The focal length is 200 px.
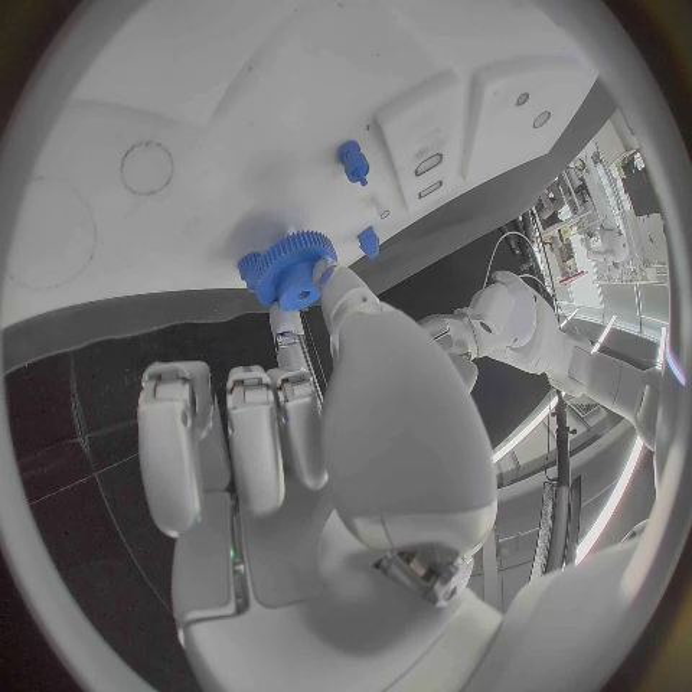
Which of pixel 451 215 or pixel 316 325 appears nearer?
pixel 451 215

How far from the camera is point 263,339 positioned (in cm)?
74.0

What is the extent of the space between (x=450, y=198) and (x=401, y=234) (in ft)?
0.273

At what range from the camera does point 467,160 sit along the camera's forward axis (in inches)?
4.75

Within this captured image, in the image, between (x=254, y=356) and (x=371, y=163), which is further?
(x=254, y=356)

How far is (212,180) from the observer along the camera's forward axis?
0.230 feet

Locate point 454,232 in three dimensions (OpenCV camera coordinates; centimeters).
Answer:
(25.3, -20.0, 35.8)

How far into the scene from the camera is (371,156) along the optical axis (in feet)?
0.342

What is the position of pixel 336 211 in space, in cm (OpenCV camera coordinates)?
(-0.3, -9.0, 14.8)

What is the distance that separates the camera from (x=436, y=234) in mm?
322

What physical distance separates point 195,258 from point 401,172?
0.157m

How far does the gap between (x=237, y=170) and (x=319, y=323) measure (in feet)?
2.766

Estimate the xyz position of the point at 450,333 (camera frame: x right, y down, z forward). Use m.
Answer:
(0.156, -0.014, 0.249)

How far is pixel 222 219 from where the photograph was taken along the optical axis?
96mm

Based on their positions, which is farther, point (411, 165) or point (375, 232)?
point (375, 232)

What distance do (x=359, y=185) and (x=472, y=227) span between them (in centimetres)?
40.3

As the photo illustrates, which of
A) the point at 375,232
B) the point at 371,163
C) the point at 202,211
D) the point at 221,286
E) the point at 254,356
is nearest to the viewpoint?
the point at 202,211

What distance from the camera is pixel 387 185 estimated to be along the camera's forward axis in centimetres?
14.0

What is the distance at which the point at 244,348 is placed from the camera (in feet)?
2.253

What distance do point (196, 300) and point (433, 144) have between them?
0.724 feet

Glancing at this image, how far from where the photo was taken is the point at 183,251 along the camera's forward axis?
9.6 cm

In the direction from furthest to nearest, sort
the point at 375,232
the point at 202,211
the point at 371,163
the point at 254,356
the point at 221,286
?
the point at 254,356, the point at 375,232, the point at 221,286, the point at 371,163, the point at 202,211

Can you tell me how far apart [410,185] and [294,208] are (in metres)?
0.097
